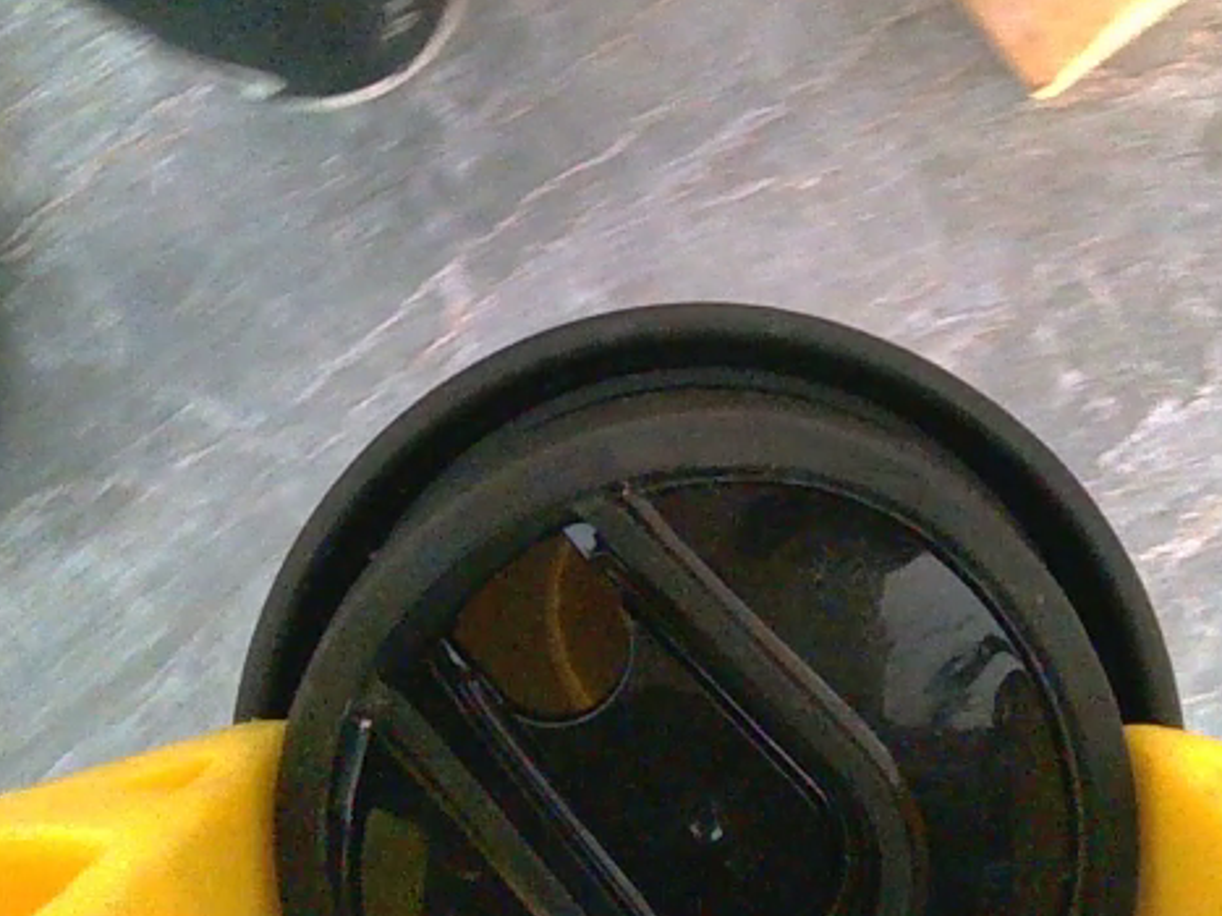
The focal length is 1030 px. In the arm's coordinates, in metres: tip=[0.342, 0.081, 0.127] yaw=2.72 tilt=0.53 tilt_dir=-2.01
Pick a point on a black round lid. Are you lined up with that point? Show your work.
Black round lid: at (705, 707)
Where the gripper would land: (716, 776)
Gap right in the image: about -0.001 m
Gap up in the image: about 0.009 m
Image right, in the arm's axes = (cos(yaw), sin(yaw)) = (cos(2.72), sin(2.72)) = (-0.912, 0.409)
Image up, in the arm's axes = (-sin(yaw), cos(yaw)) = (-0.409, -0.912)
Move = gap right * image right + gap up * image up = -0.001 * (-0.912, 0.409) + 0.009 * (-0.409, -0.912) = (-0.003, -0.009) m
New position = tip + move = (0.342, 0.081) + (-0.003, -0.009) = (0.339, 0.072) m
Length of the move = sqrt((-0.003)^2 + (-0.009)^2) = 0.009 m
Lined up (within 0.02 m)? 0.009 < 0.02, so yes
